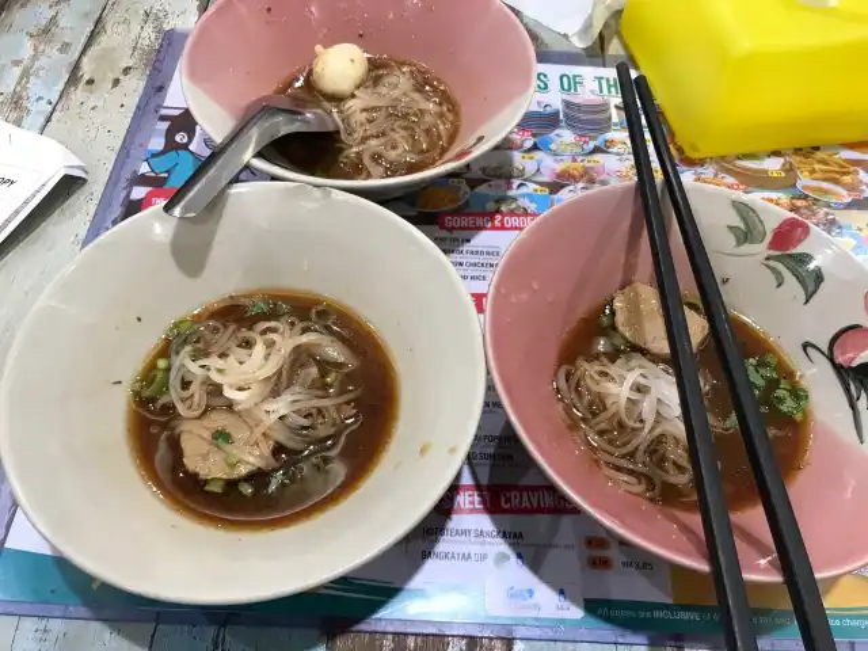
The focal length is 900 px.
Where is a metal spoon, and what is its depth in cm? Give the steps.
Location: (246, 148)
Edges: (164, 210), (308, 102)
Size in pixels = sqrt((308 - 164)^2 + (210 - 102)^2) = 180 px
Real size: about 7.0 cm
Distance from the camera = focal length * real size / size in pixels = 900 * 7.0 / 180 = 35.0 cm
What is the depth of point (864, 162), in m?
0.438
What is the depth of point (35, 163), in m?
0.413
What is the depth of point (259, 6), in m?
0.413
